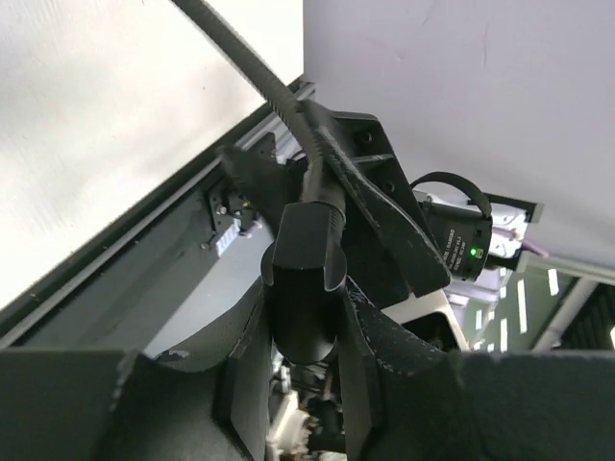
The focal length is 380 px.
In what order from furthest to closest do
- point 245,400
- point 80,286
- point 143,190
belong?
point 143,190 → point 80,286 → point 245,400

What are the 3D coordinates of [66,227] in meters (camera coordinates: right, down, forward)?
(-0.199, -0.008, 0.306)

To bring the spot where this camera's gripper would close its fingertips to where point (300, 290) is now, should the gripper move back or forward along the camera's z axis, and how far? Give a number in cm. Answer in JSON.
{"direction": "back", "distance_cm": 3.9}

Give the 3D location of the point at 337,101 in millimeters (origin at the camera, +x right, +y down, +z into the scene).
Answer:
(56, -273, 759)

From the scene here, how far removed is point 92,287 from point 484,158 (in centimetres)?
69.6

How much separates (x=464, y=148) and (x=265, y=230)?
0.417 m

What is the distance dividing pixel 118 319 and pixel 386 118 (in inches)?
23.47

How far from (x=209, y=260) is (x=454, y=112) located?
515 millimetres

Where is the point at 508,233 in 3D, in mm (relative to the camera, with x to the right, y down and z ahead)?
(245, -3, 462)

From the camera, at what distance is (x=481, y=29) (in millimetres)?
603

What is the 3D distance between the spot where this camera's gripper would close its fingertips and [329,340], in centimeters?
3.1

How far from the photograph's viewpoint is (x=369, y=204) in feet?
0.557

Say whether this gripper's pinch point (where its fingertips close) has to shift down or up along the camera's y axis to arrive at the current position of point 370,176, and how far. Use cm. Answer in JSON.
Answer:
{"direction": "up", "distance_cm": 5.0}

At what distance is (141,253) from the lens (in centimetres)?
39.7

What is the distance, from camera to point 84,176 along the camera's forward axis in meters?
0.310

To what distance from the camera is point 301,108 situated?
0.531ft

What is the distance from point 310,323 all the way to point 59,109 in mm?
273

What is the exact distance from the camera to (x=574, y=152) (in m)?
0.671

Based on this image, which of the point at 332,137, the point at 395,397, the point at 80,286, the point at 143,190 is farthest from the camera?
the point at 143,190

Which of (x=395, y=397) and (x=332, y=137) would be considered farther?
(x=332, y=137)

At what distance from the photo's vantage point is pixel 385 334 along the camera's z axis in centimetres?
8.6

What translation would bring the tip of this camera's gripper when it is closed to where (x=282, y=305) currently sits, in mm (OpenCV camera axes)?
(-6, 4, -35)

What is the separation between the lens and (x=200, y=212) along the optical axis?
48.3cm

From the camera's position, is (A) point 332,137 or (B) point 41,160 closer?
(A) point 332,137

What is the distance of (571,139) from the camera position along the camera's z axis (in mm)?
660

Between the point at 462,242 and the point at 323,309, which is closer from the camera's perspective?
the point at 323,309

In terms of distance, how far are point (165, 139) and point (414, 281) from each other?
0.309 metres
